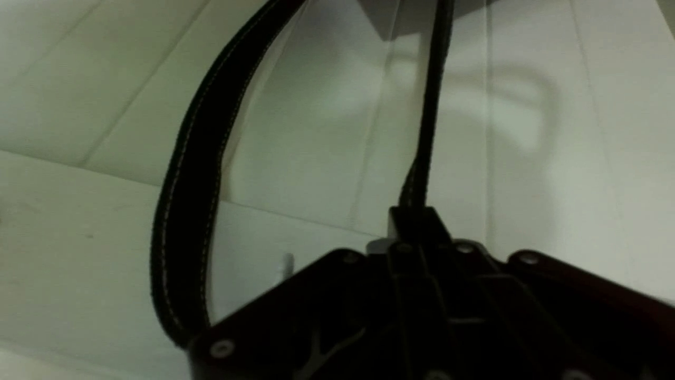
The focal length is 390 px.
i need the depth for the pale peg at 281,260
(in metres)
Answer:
0.190 metres
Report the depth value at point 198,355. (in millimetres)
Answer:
80 millimetres
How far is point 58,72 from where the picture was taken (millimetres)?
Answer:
277 millimetres
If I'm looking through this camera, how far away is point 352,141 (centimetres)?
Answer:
26.0 centimetres
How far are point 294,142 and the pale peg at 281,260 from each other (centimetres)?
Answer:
9.4 centimetres
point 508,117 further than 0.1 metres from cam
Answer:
yes
